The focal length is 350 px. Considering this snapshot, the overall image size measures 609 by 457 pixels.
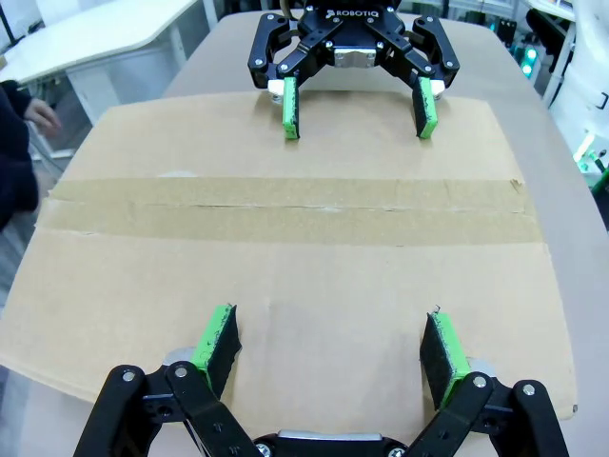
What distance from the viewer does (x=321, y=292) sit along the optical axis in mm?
163

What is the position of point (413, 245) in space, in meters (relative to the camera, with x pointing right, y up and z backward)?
(0.057, -0.006, -0.174)

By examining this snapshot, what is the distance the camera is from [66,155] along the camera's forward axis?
1.724 m

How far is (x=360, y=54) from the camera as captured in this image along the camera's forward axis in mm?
229

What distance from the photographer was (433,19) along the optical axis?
231mm

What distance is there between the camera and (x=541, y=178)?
1.104ft

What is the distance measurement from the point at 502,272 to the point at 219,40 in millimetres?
632

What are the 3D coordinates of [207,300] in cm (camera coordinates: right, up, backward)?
(-4.8, -3.3, -16.4)

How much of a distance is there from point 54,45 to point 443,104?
1260mm

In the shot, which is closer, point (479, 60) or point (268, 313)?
point (268, 313)

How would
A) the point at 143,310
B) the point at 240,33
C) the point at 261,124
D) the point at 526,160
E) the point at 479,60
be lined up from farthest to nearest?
the point at 240,33
the point at 479,60
the point at 526,160
the point at 261,124
the point at 143,310

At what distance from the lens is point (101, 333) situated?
0.505 feet

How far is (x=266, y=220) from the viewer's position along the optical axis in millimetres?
190

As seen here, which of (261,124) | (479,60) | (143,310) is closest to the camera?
(143,310)

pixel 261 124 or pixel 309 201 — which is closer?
pixel 309 201

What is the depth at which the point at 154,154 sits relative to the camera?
9.10 inches

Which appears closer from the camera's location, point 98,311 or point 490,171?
point 98,311

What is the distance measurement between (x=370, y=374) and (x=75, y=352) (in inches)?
5.89

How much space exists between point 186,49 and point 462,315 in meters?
1.142

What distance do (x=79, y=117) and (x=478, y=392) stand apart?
102.50 inches

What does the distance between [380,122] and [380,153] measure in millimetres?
38

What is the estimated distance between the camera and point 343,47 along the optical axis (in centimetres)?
22.7

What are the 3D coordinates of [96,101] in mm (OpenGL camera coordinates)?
(-756, 480, -1035)
